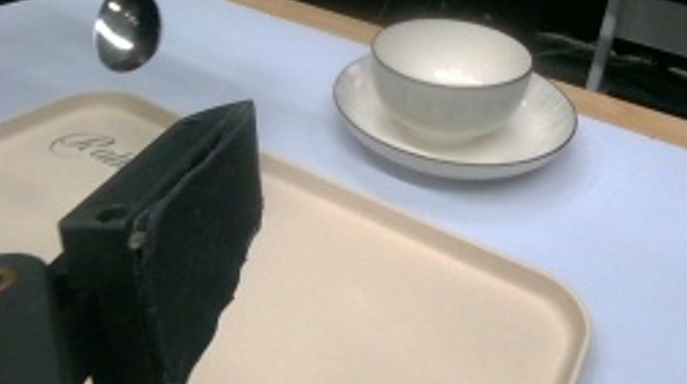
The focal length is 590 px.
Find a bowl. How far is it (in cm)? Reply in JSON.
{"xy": [448, 64], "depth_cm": 46.7}
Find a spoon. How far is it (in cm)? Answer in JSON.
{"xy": [126, 25], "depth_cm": 30.0}
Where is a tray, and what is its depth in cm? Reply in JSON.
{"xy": [396, 333], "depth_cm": 28.5}
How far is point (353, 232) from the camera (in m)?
0.343
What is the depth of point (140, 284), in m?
0.065
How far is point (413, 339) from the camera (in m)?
0.282
